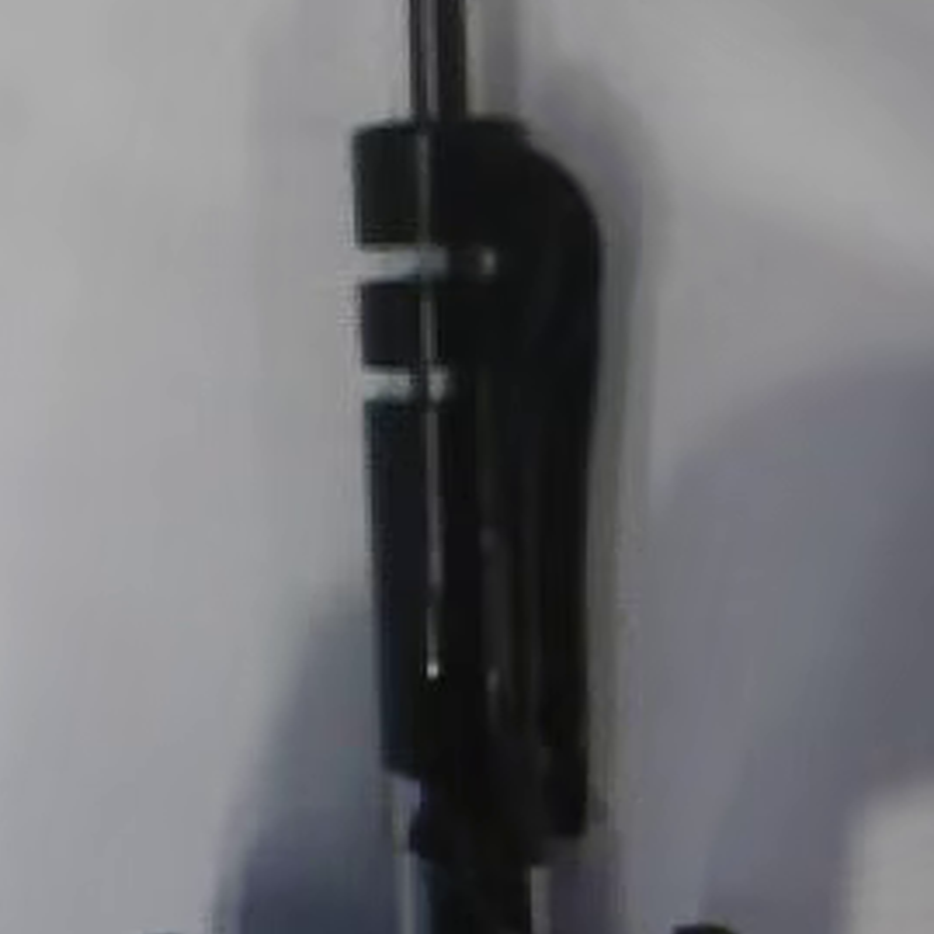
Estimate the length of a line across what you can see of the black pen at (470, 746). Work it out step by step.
Physical size ≈ 1.4 cm
Opposite edges: (385, 750), (586, 742)
Size in pixels = √((586 - 385)² + (750 - 742)²) = 201 px
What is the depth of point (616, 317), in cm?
11.7
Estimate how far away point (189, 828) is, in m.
0.127
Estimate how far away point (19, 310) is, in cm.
12.0
